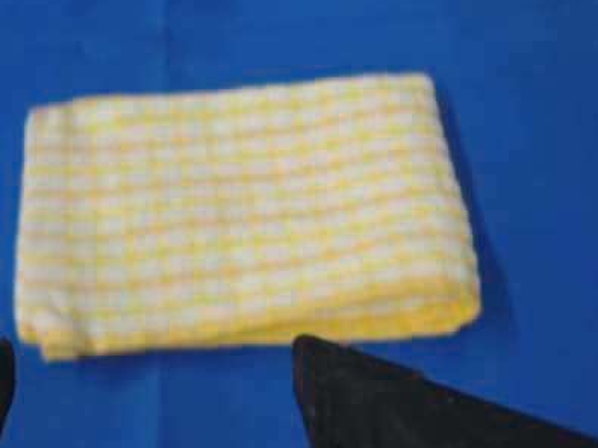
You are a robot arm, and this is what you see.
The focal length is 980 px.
### Test: the yellow towel at pixel (268, 215) width greater than 3 inches? (Y/N)
Y

